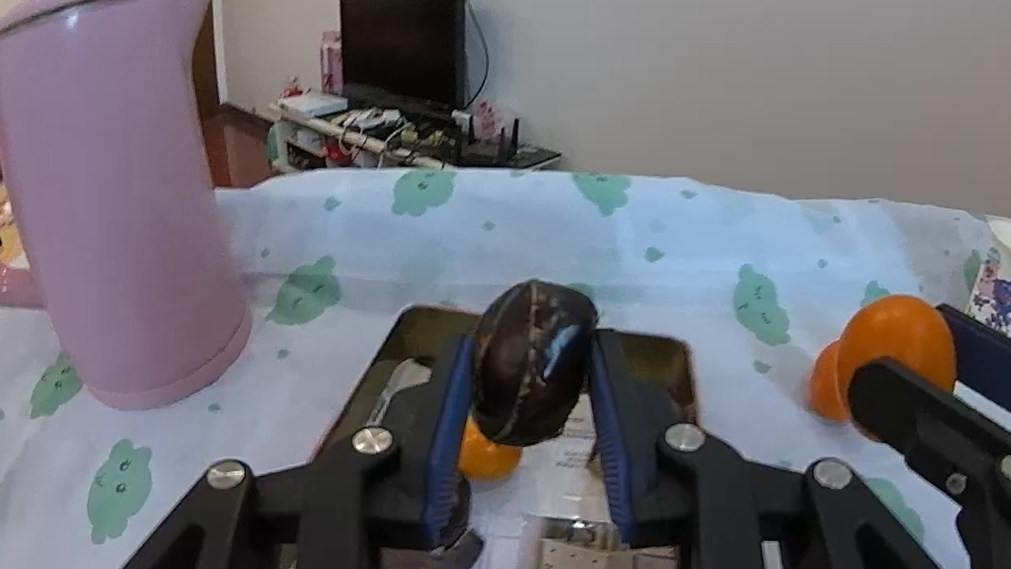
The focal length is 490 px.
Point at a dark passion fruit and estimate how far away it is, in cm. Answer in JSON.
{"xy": [537, 364], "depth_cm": 10.6}
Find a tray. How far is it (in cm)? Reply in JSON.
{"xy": [415, 327], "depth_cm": 25.2}
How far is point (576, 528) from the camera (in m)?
0.181
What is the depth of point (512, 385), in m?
0.106
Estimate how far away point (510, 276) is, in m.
0.336
